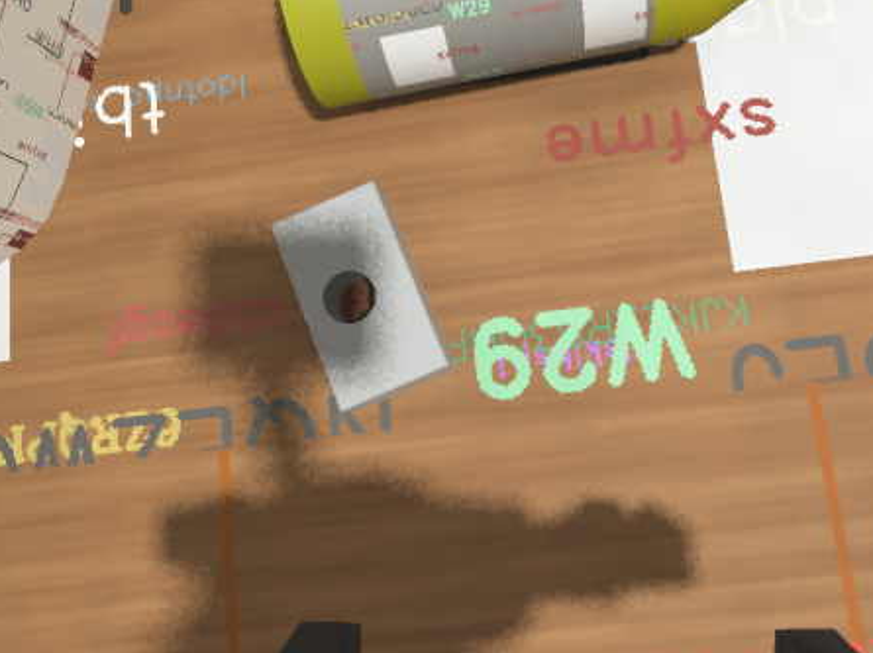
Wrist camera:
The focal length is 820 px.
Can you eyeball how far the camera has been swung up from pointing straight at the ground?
About 11°

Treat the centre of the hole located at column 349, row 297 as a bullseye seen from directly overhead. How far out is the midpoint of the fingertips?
About 0.097 metres

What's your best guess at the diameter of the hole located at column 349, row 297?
About 0.016 metres

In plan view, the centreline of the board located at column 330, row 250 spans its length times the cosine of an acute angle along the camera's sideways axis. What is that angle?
About 68°

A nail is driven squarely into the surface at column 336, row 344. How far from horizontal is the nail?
About 90°

